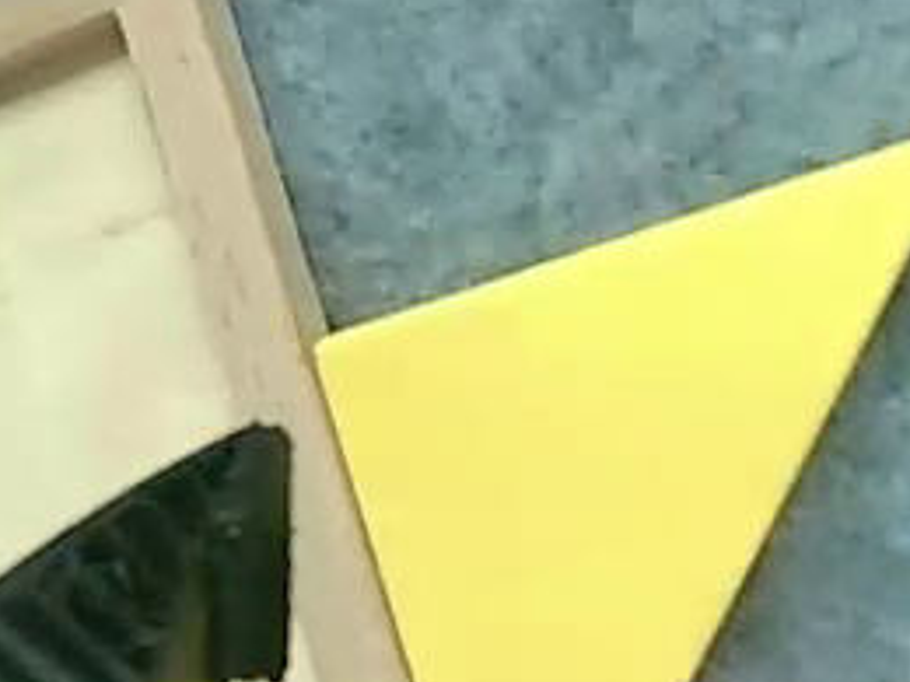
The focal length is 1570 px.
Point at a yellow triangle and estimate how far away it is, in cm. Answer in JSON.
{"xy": [575, 435], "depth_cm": 15.5}
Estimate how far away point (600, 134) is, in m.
0.163
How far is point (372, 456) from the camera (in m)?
0.163
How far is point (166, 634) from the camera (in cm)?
10.0
